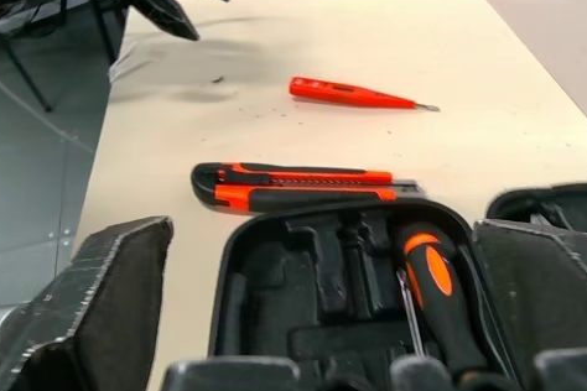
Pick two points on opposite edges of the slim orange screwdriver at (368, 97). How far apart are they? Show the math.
Real size ≈ 12.2 cm
Endpoints: (290, 85), (439, 109)
Size in the image = √((439 − 290)² + (109 − 85)²) = 151 px
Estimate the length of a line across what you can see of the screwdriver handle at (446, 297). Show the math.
Real size ≈ 2.3 cm
Endpoints: (419, 306), (463, 293)
Size in the image = √((463 − 419)² + (306 − 293)²) = 46 px
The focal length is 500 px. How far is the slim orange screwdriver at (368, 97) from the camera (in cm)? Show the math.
Distance from the camera = focal length × real size / size in the image = 500 × 12.2 / 151 = 40.4 cm
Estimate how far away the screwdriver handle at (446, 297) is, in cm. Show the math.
Distance from the camera = focal length × real size / size in the image = 500 × 2.3 / 46 = 25.0 cm
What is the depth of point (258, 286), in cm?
27.9
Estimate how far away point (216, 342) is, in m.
0.235
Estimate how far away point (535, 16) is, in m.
0.495
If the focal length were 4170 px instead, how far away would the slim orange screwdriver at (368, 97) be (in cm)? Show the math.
Distance from the camera = focal length × real size / size in the image = 4170 × 12.2 / 151 = 336.9 cm
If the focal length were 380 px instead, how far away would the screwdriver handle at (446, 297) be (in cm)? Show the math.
Distance from the camera = focal length × real size / size in the image = 380 × 2.3 / 46 = 19.0 cm
